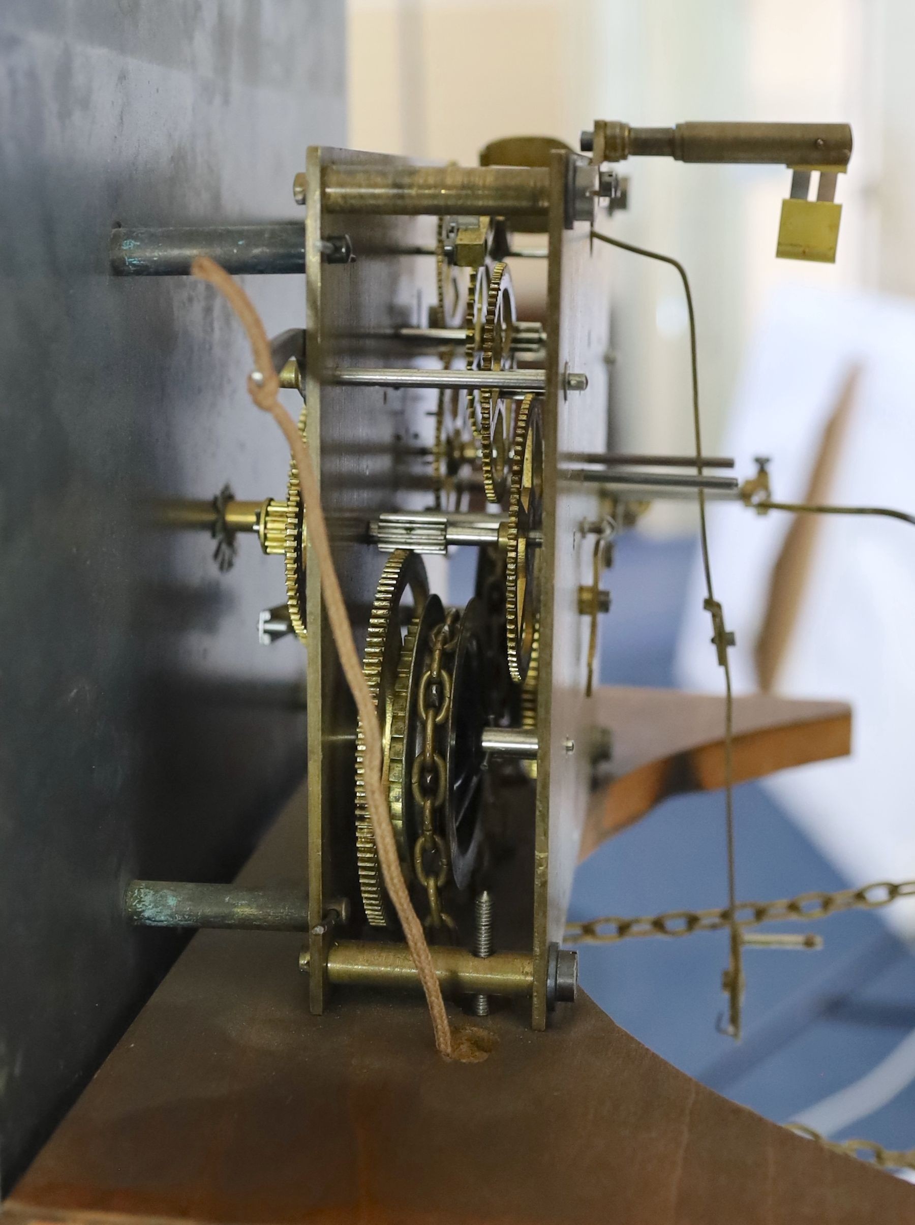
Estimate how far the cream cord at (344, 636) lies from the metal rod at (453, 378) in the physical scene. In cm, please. 6.5 cm
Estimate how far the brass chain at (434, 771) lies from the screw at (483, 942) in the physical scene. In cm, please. 3.4 cm
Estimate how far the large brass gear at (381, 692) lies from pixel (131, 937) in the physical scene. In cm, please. 7.1 cm
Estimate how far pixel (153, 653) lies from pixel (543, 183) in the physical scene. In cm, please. 12.5 cm
